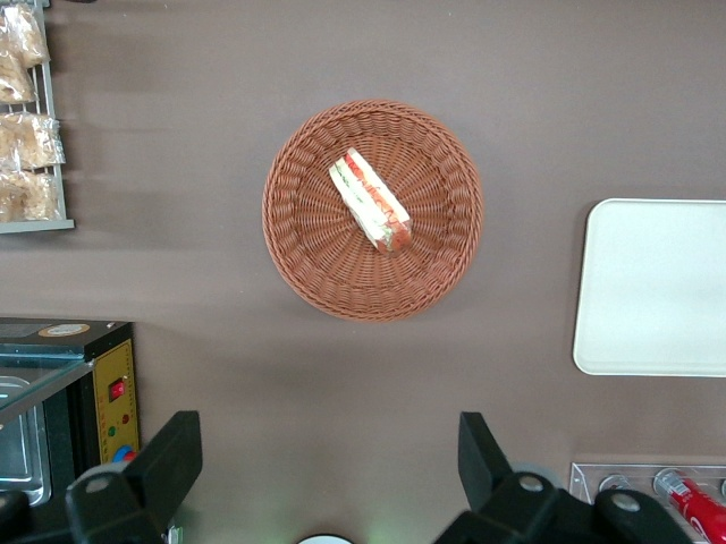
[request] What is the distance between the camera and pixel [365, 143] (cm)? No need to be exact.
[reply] Roughly 61 centimetres.
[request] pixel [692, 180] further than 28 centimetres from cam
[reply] Yes
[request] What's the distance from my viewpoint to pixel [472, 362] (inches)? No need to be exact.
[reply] Somewhere near 26 inches.
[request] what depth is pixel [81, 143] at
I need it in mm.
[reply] The depth is 623 millimetres.
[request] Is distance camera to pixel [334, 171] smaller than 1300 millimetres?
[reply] Yes
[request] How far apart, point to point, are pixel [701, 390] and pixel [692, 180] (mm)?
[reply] Around 321 millimetres, point to point.
